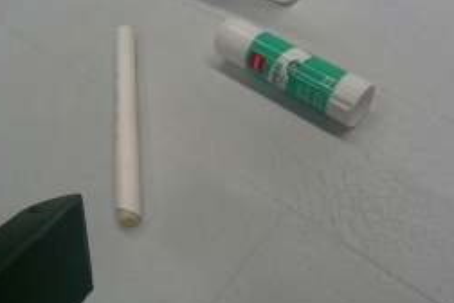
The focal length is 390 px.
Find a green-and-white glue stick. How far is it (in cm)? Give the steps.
Pixel: (294, 74)
Edge pixels: (282, 89), (302, 50)
Size in pixels = sqrt((302 - 282)**2 + (89 - 50)**2) = 44 px
Actual size ~ 2.3 cm
Depth = focal length * actual size / size in pixels = 390 * 2.3 / 44 = 20.4 cm
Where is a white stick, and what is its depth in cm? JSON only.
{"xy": [127, 119], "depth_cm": 22.5}
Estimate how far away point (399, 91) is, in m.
0.22
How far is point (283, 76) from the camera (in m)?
0.21
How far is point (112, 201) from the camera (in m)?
0.21
